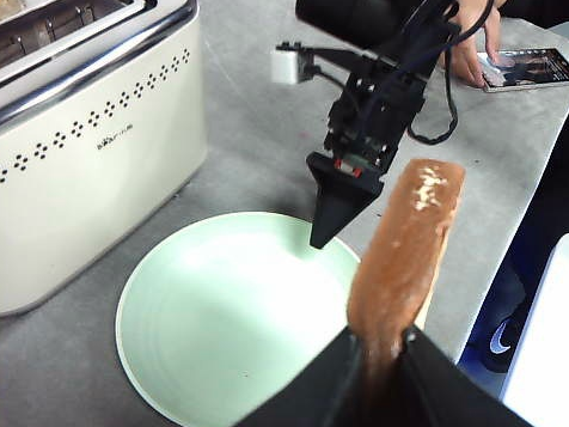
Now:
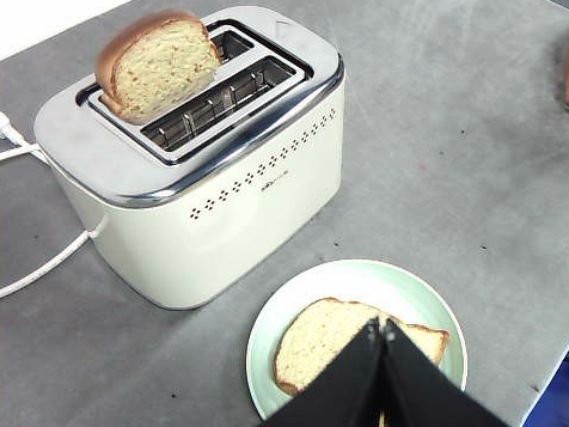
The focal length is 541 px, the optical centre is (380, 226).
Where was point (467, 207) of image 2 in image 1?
hidden
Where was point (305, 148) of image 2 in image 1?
[153, 97]
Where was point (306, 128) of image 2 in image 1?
[152, 69]
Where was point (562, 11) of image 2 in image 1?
out of view
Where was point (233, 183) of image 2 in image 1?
[54, 134]
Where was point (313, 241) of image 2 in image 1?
[178, 221]
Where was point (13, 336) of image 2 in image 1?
out of view
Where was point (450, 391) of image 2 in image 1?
on the gripper
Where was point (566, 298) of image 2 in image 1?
[469, 260]
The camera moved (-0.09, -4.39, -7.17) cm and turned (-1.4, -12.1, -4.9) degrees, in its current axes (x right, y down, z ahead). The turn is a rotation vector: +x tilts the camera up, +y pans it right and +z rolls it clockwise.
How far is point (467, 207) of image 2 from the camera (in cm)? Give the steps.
In image 1: hidden, so can't triangulate
Depth by eye ≈ 64.1 cm
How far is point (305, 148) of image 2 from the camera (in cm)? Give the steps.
In image 1: (153, 97)
Lens distortion: small
Corrected for the turn = (153, 97) rotated by (1.4, 12.1, 4.9) degrees = (289, 78)
Parallax in y = 78 − 148 = -70 px
Pixels from centre = 78 − 226 = -148 px
Depth = (focal length × move down − pixels from centre × move ahead) ÷ parallax = (541 × (-4.39) − (-148) × (-7.17)) ÷ (-70) = (-2374.99 − 1061.16) ÷ (-70) = -3436.15 ÷ (-70) = 49.1 cm
